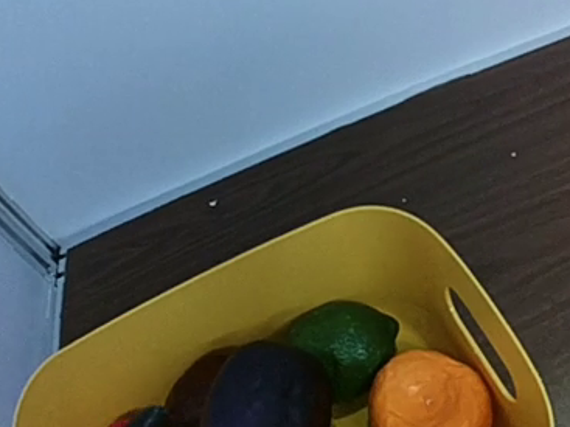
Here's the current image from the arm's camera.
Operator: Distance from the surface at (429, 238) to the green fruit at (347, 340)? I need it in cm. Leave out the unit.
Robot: 8.8
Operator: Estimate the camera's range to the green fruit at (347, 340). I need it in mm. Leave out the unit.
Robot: 328
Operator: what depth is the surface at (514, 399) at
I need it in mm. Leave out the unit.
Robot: 249
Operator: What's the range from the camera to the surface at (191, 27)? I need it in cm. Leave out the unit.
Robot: 48.6
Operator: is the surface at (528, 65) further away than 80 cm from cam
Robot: no
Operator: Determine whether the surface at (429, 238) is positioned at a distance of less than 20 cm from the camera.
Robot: no
